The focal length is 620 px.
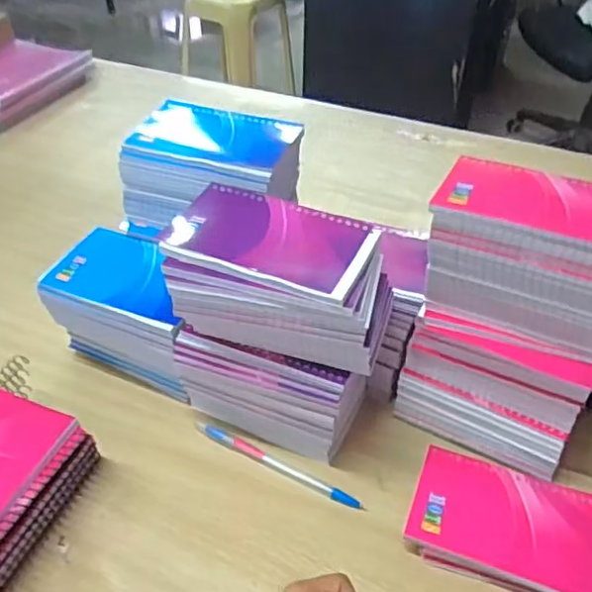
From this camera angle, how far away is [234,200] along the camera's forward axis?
0.464 m

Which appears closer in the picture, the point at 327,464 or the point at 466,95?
the point at 327,464

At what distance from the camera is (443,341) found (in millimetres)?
478

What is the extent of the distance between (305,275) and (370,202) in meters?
0.400

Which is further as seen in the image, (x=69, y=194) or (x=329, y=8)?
(x=329, y=8)

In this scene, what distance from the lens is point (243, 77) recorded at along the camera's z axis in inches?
101.12

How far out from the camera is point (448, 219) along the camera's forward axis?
1.334 feet

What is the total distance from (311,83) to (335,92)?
0.121 meters

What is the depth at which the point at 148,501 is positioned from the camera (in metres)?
0.468

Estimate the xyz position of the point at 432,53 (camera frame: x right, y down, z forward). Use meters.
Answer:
(0.508, -0.903, 2.325)

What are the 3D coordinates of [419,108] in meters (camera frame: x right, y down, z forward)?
(0.491, -0.747, 2.480)

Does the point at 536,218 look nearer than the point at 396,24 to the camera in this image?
Yes

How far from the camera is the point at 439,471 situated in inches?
18.42

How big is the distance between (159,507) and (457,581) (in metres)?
0.220

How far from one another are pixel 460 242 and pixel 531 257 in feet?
0.148

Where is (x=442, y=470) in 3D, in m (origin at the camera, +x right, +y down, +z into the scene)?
(0.110, 0.131, 0.468)

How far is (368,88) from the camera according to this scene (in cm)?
254.1

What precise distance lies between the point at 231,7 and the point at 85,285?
2.217 m

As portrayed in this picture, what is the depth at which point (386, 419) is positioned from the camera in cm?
53.4

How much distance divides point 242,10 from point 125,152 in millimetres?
2140

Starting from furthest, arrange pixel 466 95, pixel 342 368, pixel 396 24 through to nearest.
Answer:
1. pixel 466 95
2. pixel 396 24
3. pixel 342 368

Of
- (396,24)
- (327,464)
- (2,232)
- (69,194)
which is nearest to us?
(327,464)

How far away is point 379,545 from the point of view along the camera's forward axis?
446 millimetres
